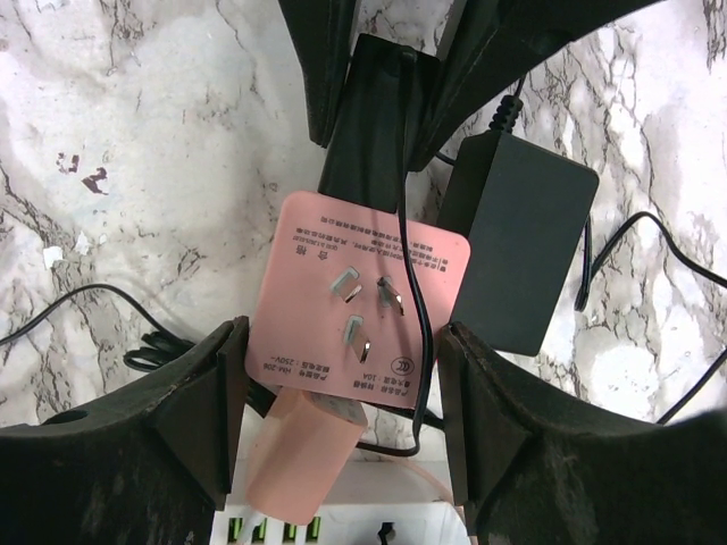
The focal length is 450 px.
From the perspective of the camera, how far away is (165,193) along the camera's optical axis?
17.7cm

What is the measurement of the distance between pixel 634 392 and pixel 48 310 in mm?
286

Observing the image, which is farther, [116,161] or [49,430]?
[116,161]

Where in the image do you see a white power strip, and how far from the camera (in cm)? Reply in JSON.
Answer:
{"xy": [341, 525], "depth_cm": 18.5}

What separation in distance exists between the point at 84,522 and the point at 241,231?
0.445 ft

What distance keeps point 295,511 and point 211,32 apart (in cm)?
18.1

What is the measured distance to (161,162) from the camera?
0.574 feet

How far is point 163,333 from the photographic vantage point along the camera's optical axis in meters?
0.184

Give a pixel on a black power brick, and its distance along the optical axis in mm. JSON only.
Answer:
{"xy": [518, 244], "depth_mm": 153}

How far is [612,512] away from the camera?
0.052 metres

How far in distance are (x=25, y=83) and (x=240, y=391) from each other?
140 millimetres

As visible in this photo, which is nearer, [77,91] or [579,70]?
[77,91]

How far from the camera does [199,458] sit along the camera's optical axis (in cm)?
9.7

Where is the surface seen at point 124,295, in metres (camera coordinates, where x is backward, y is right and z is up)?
(-0.180, -0.099, -0.008)

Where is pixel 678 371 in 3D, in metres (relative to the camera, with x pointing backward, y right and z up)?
(-0.246, 0.174, -0.054)

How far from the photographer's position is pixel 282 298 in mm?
132

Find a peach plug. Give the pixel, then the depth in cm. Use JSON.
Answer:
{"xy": [307, 454], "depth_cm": 14.9}

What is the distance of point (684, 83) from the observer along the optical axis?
21.6 centimetres

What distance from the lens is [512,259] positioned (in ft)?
0.503

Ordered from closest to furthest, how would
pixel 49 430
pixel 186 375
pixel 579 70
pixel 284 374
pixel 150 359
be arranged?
pixel 49 430, pixel 186 375, pixel 284 374, pixel 150 359, pixel 579 70
